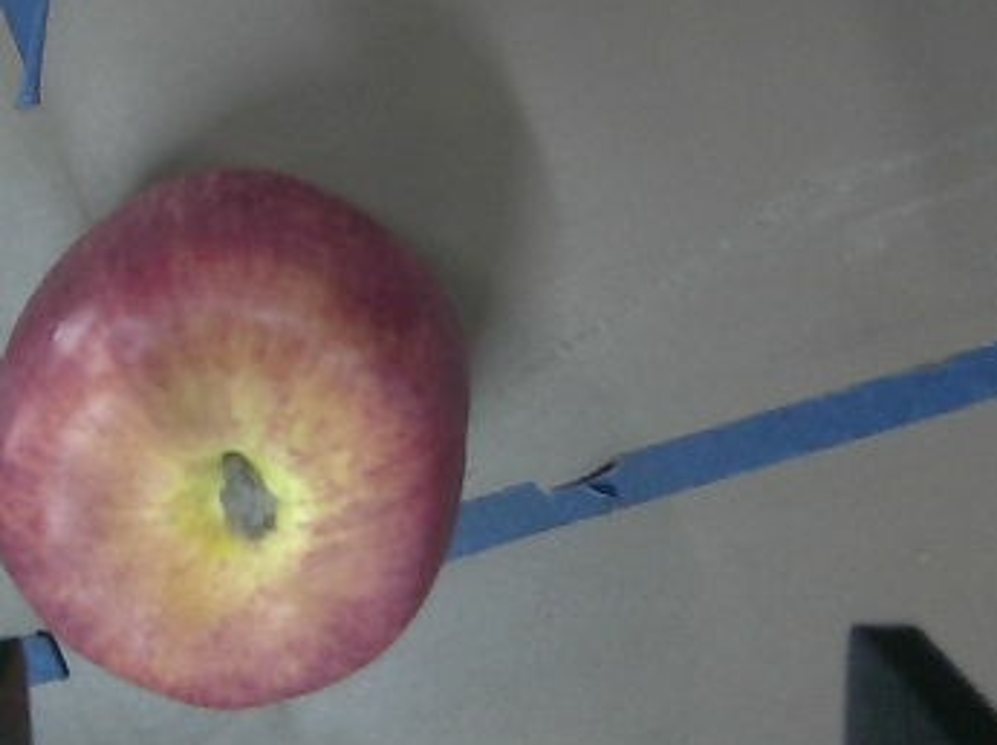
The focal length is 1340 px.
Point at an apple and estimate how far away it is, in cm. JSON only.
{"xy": [223, 425], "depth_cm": 18.4}
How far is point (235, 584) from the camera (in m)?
0.186
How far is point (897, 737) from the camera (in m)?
0.132
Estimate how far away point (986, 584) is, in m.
0.240
